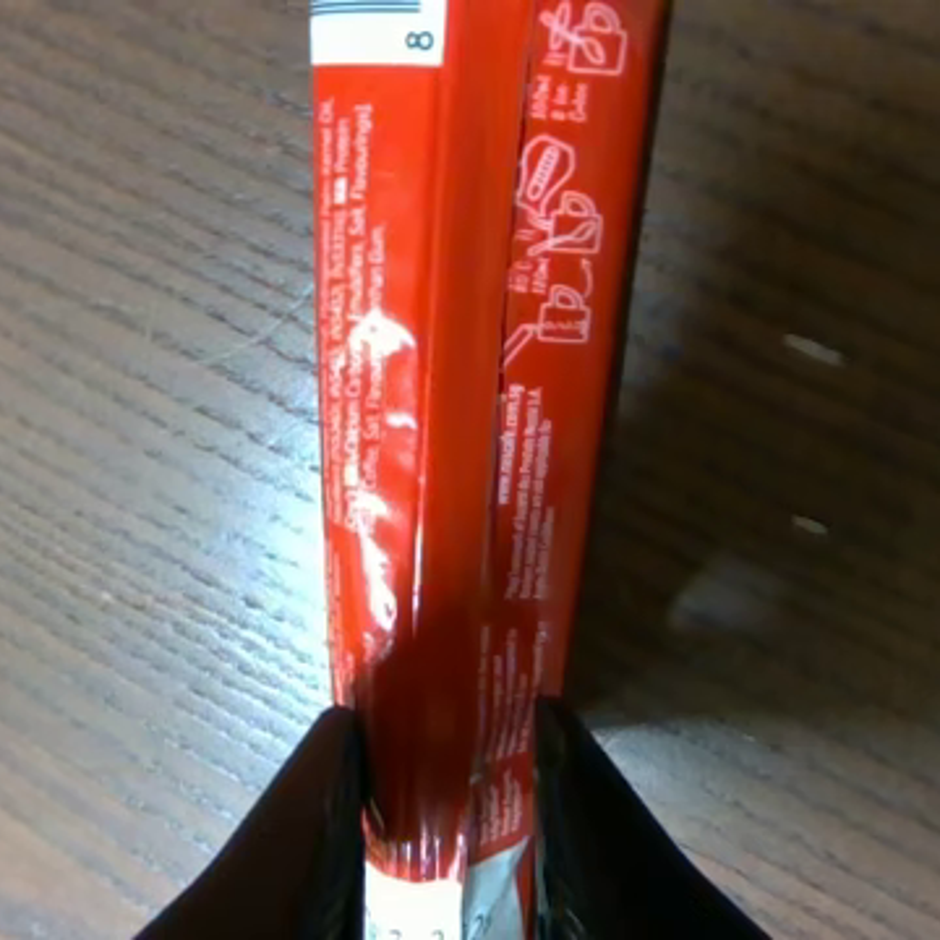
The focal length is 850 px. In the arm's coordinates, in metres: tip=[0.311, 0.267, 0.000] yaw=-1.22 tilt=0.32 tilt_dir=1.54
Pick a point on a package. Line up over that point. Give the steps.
Package: pixel (481, 92)
Going straight down, the gripper lands at: (429, 777)
Gap right in the image ≈ 0.006 m
Gap up in the image ≈ 0.070 m
Image right, in the arm's axes = (cos(yaw), sin(yaw)) = (cos(-1.22), sin(-1.22)) = (0.344, -0.939)
Image up, in the arm's axes = (-sin(yaw), cos(yaw)) = (0.939, 0.344)
Move = gap right × image right + gap up × image up = 0.006 × (0.344, -0.939) + 0.070 × (0.939, 0.344) = (0.068, 0.018) m
Goal = tip + move = (0.311, 0.267) + (0.068, 0.018) = (0.379, 0.285) m
Distance to move = √(0.068² + 0.018²) = 0.070 m
Already lined up (within 0.02 m)? 0.070 ≥ 0.02, so no
